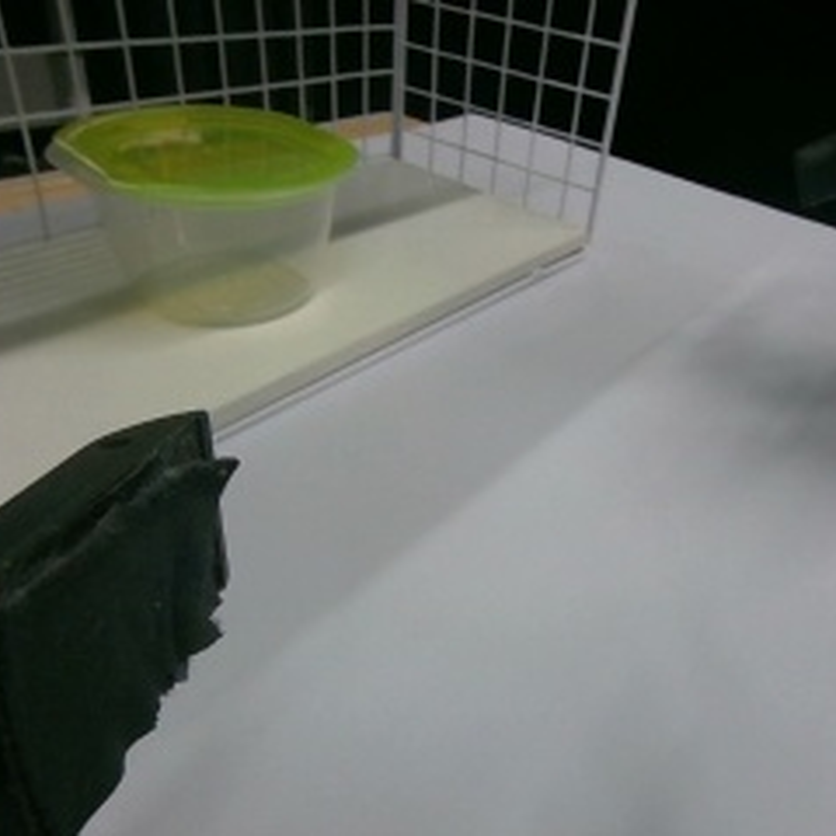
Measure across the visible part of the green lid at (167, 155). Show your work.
Actual size: about 11.0 cm
Edge pixels: (50, 155), (357, 155)
Apparent size = 357 - 50 = 307 px
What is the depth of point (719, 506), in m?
0.276
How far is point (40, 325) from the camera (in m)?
0.285
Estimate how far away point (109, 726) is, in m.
0.068
